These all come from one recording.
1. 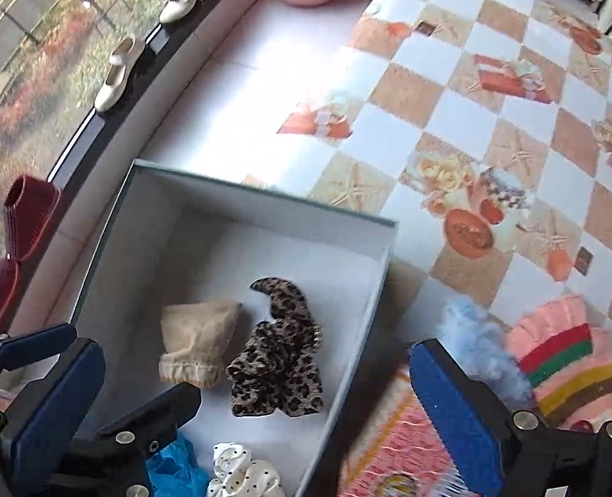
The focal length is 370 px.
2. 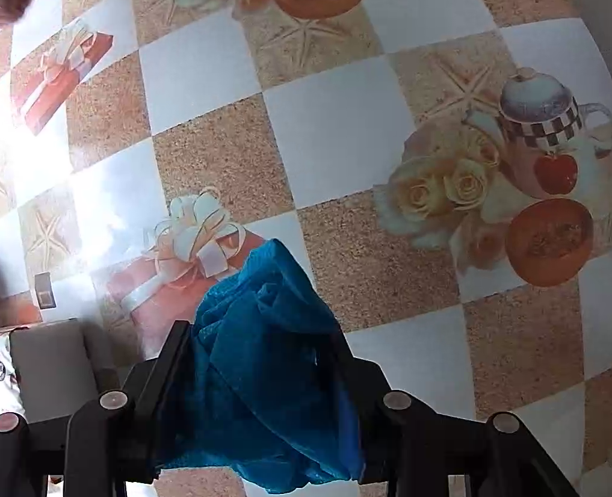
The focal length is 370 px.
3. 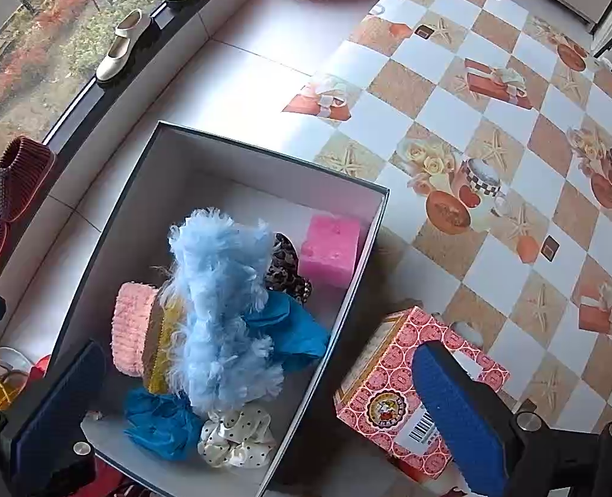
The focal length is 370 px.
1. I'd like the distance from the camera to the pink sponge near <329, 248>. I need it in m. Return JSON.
{"value_m": 0.310}
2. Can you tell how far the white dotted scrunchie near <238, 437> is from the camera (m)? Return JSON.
{"value_m": 0.271}
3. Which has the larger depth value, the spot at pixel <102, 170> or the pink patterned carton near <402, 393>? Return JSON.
{"value": "spot at pixel <102, 170>"}
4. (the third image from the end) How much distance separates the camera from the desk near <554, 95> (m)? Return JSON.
{"value_m": 0.328}
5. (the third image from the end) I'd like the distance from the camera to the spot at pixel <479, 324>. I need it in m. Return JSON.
{"value_m": 0.248}
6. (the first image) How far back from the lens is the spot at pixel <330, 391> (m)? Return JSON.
{"value_m": 0.290}
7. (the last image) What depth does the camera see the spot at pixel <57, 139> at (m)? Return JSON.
{"value_m": 0.819}
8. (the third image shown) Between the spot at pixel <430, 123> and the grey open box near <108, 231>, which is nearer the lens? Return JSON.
{"value": "grey open box near <108, 231>"}
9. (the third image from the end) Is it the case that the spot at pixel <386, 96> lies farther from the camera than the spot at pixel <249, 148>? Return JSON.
{"value": false}
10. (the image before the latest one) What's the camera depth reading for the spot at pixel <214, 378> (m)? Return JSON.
{"value_m": 0.092}
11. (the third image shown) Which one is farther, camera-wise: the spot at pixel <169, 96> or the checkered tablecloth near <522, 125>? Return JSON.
{"value": "spot at pixel <169, 96>"}
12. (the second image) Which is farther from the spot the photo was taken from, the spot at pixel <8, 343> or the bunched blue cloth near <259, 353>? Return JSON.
{"value": "spot at pixel <8, 343>"}
